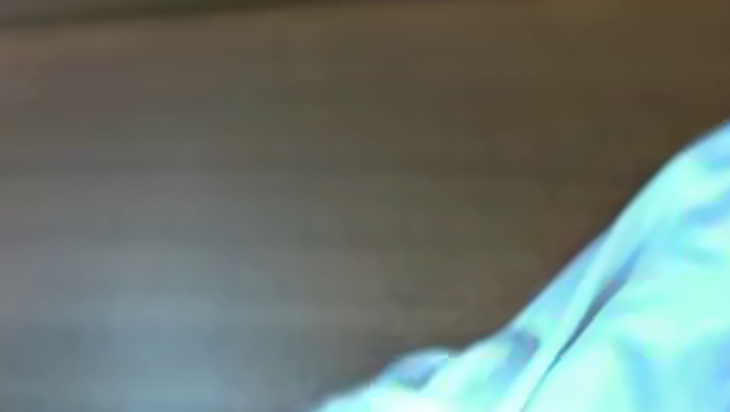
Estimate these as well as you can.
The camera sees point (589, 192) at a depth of 36.2cm.
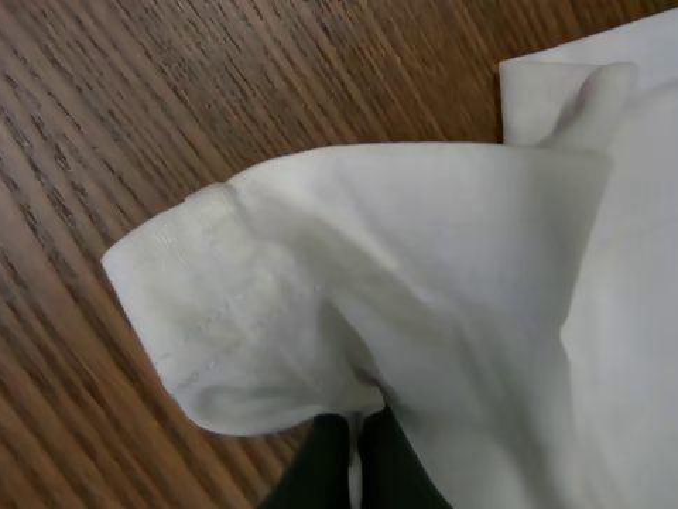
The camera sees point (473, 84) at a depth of 8.5cm.
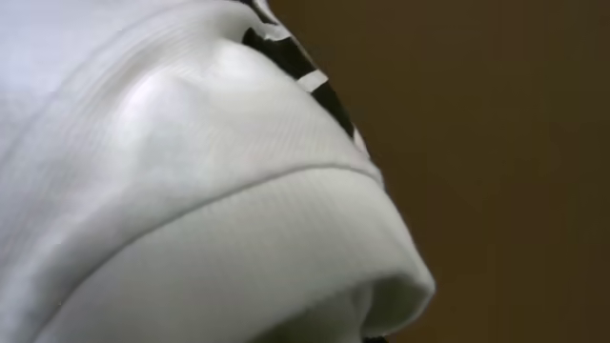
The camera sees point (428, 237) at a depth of 34.4cm.
